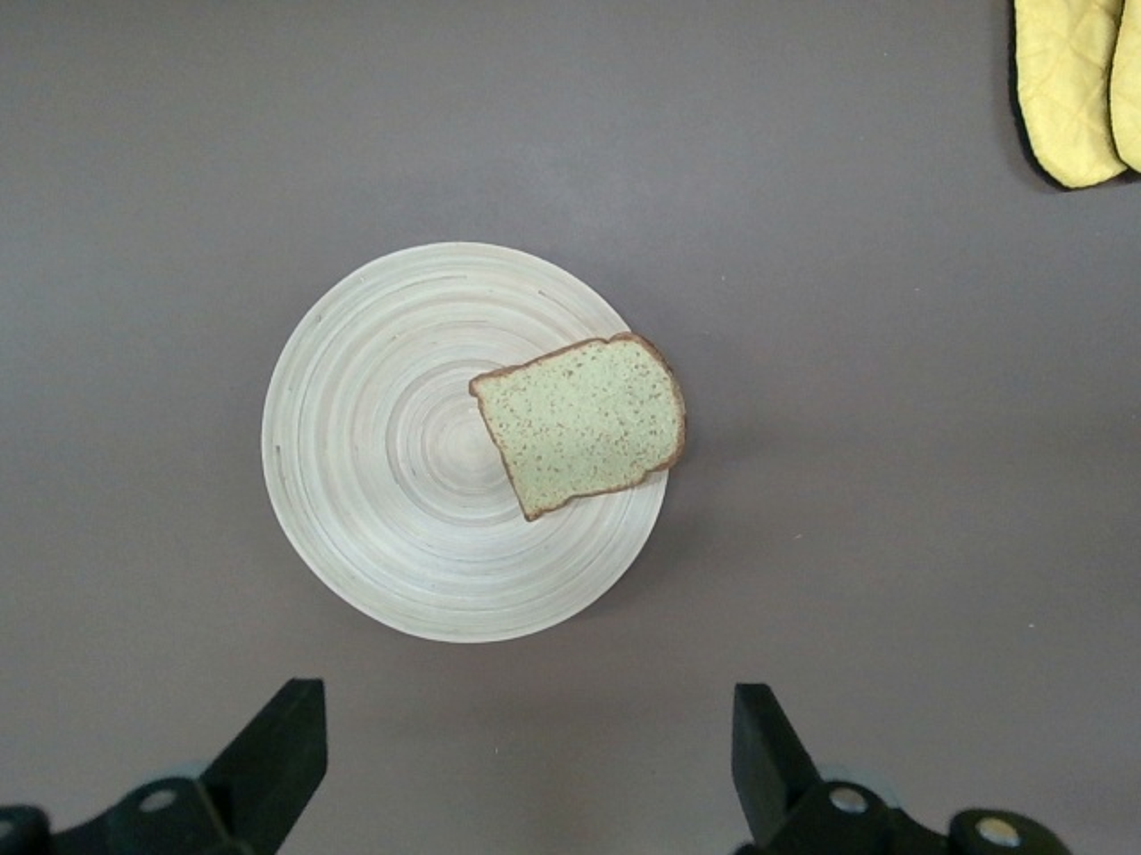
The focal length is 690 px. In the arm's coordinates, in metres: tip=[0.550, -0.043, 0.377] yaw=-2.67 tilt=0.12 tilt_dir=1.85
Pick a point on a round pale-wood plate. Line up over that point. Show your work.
Round pale-wood plate: pixel (384, 517)
Going straight down, the gripper lands at: (572, 425)
Error right in the picture ~ -0.148 m
Error up in the picture ~ -0.074 m
Picture right, in the arm's axes = (cos(yaw), sin(yaw)) = (cos(-2.67), sin(-2.67)) = (-0.891, -0.454)
Picture up, in the arm's axes = (-sin(yaw), cos(yaw)) = (0.454, -0.891)
Move = error right * picture right + error up * picture up = -0.148 * (-0.891, -0.454) + (-0.074) * (0.454, -0.891) = (0.098, 0.133) m
New position = tip + move = (0.550, -0.043) + (0.098, 0.133) = (0.648, 0.090) m
Distance to move = sqrt(0.098**2 + 0.133**2) = 0.165 m
Lined up already (within 0.02 m)? 0.165 >= 0.02, so no
